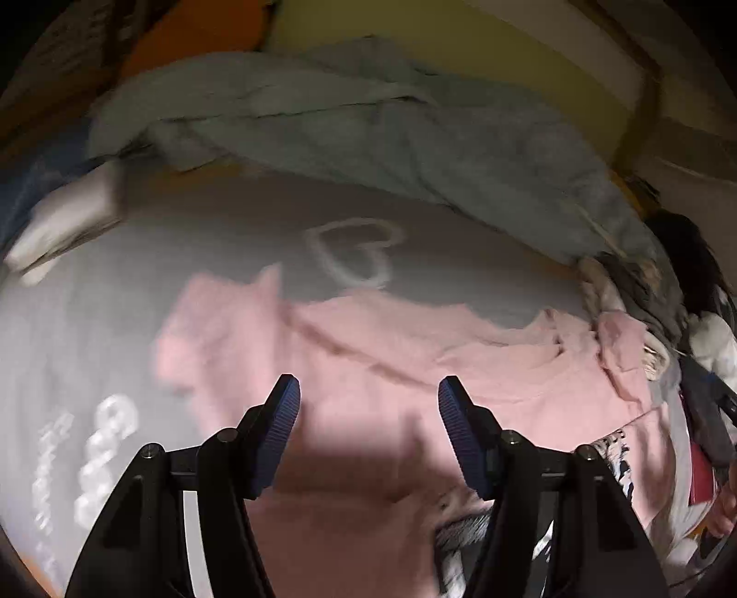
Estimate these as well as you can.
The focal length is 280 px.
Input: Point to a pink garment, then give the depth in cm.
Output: 368,348, 19.1cm
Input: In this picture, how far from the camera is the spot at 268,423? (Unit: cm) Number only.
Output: 8.5
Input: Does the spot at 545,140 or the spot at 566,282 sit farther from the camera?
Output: spot at 545,140
